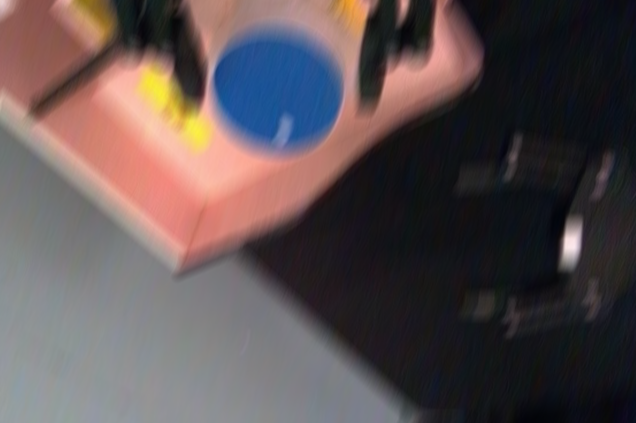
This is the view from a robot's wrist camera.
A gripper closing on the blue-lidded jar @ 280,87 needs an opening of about 0.050 m.
